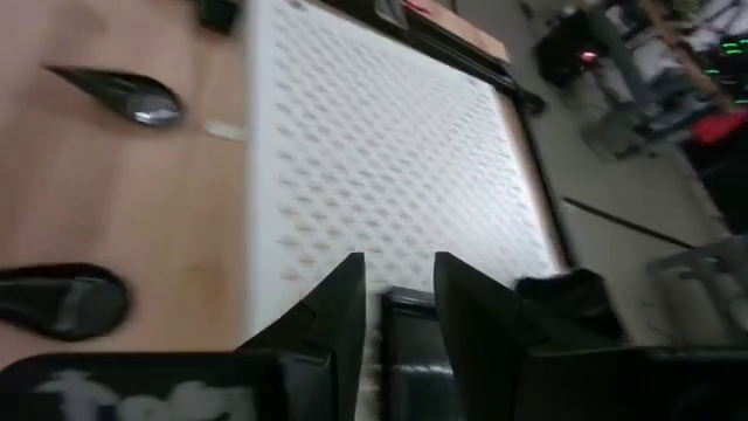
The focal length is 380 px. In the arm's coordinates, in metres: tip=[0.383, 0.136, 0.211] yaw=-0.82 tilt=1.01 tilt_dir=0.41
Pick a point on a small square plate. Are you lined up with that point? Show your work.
Small square plate: at (408, 322)
Spot straight below the gripper: (242, 377)
Error right in the picture ≈ 0.039 m
Error up in the picture ≈ 0.007 m
Picture right, in the arm's axes = (cos(yaw), sin(yaw)) = (cos(-0.82), sin(-0.82)) = (0.682, -0.731)
Picture up, in the arm's axes = (-sin(yaw), cos(yaw)) = (0.731, 0.682)
Move = error right × picture right + error up × picture up = 0.039 × (0.682, -0.731) + 0.007 × (0.731, 0.682) = (0.032, -0.024) m
Goal = tip + move = (0.383, 0.136) + (0.032, -0.024) = (0.415, 0.112) m
Length of the move = √(0.032² + (-0.024)²) = 0.040 m
Lined up (within 0.02 m)? 0.040 ≥ 0.02, so no
